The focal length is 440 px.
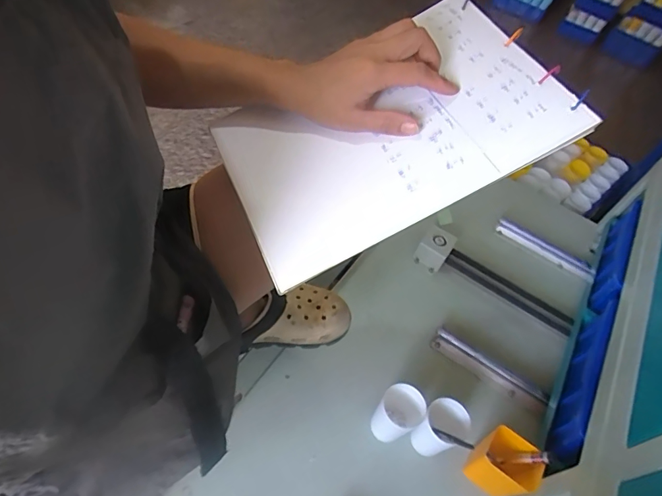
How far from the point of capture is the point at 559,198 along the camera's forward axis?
1159 millimetres

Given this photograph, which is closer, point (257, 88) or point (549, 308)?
point (257, 88)

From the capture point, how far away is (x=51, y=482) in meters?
0.34

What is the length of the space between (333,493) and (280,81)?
1.872 feet

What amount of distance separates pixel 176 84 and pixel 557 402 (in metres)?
0.73

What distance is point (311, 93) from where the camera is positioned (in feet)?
1.26

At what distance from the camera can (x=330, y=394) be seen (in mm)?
745

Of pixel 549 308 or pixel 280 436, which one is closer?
pixel 280 436

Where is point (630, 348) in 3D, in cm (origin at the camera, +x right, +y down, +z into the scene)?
(43.0, 14.5, 64.5)

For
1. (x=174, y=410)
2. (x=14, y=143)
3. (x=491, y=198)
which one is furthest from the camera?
(x=491, y=198)

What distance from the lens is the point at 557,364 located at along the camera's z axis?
0.80 metres

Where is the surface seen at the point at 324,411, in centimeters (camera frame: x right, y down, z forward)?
(-1.1, 26.6, 72.3)

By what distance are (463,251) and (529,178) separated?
0.42 meters

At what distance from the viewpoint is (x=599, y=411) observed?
0.60 metres

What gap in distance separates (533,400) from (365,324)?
308mm

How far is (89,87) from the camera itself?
0.712ft

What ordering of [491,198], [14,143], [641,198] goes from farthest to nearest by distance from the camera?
[491,198], [641,198], [14,143]

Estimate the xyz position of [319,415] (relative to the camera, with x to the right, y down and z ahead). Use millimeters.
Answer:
(-19, 270, 716)

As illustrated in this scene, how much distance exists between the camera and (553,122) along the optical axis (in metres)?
0.35

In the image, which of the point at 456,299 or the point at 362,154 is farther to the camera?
the point at 456,299

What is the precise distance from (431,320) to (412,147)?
53.4cm

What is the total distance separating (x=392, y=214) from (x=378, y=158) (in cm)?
6.1

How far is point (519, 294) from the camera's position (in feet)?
2.91
